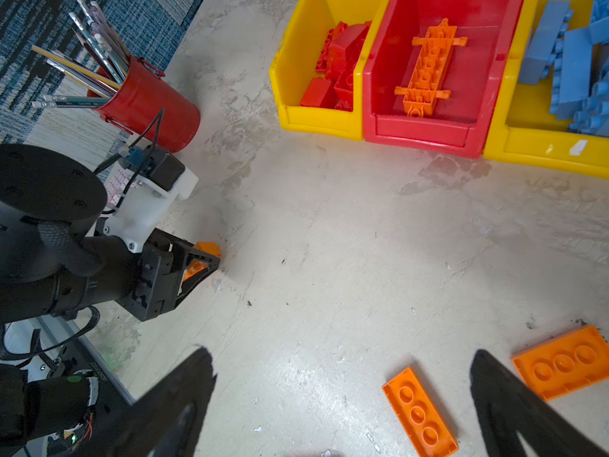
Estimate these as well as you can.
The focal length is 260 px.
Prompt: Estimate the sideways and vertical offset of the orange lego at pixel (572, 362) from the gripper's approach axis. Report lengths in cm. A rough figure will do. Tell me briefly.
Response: Move the gripper 18 cm right and 9 cm down.

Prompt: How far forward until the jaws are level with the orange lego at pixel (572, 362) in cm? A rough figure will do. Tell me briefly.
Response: Around 7 cm forward.

